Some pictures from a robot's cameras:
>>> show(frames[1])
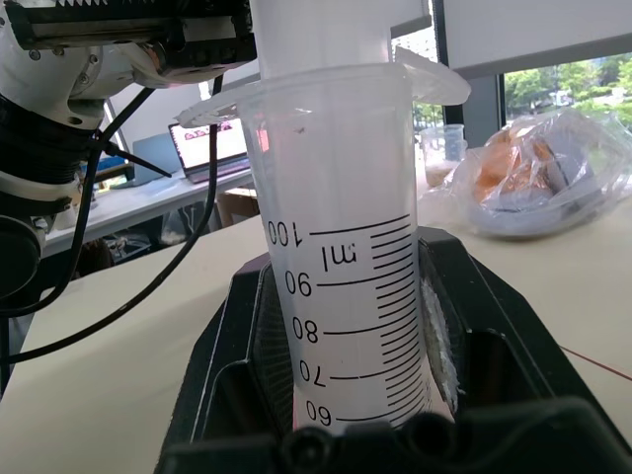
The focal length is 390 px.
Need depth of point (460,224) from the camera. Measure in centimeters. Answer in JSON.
{"answer_cm": 44.6}
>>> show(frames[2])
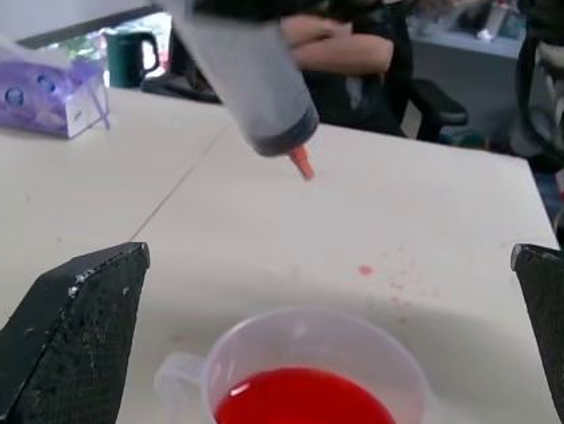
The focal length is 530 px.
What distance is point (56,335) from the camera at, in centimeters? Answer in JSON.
{"answer_cm": 6.5}
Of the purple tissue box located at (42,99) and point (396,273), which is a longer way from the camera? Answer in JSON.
{"answer": "purple tissue box located at (42,99)"}
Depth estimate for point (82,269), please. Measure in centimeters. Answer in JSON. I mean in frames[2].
{"answer_cm": 7.8}
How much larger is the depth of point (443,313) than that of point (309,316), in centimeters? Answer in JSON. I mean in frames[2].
{"answer_cm": 15.0}
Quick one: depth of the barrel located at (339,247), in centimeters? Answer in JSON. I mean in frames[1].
{"answer_cm": 7.1}
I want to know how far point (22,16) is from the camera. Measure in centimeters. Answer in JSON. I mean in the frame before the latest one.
{"answer_cm": 9.3}
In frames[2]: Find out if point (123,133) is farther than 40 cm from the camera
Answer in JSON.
{"answer": true}
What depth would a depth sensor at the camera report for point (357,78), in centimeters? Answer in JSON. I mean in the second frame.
{"answer_cm": 109.0}
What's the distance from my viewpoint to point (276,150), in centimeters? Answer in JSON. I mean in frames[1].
{"answer_cm": 7.2}
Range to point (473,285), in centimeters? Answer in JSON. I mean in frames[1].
{"answer_cm": 6.7}
